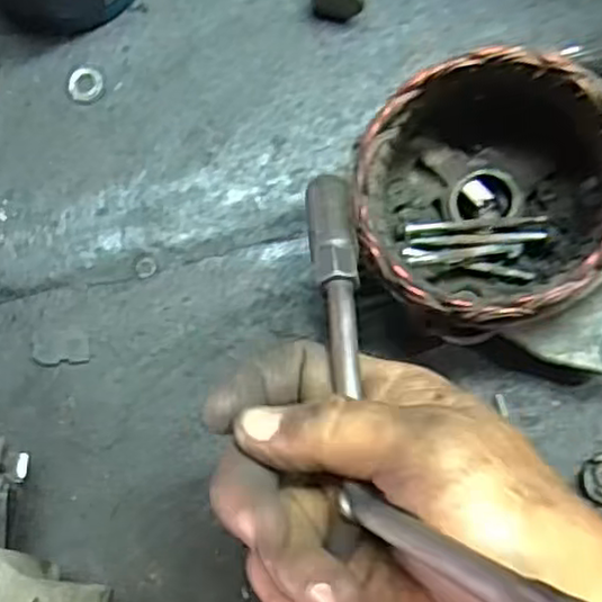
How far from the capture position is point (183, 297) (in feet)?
1.31

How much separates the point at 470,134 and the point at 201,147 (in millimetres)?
137

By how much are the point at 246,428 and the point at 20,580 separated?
132 millimetres

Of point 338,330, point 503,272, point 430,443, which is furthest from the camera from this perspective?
point 503,272

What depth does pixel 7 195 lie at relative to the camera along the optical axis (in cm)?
40.1

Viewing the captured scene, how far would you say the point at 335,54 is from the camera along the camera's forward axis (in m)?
0.42

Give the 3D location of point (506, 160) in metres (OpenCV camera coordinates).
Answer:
(0.095, -0.066, 0.378)

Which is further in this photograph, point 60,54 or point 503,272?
point 60,54

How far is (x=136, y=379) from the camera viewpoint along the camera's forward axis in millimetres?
394

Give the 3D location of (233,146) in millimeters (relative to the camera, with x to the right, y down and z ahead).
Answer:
(-38, -82, 412)

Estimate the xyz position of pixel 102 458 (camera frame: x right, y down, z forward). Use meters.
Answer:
(-0.105, 0.083, 0.389)

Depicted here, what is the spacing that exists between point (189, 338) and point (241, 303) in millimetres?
33

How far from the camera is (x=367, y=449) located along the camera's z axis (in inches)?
8.57

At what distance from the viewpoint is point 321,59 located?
0.42 metres

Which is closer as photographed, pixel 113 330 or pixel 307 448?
pixel 307 448

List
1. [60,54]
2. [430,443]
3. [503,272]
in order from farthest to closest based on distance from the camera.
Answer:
[60,54] → [503,272] → [430,443]

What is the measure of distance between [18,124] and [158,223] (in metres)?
0.10

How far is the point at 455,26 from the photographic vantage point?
0.43m

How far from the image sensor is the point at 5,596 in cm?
28.8

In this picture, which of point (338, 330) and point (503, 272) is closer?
point (338, 330)

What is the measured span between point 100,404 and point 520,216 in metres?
0.23

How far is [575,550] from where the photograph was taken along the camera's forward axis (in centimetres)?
20.4

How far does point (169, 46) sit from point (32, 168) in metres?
0.10
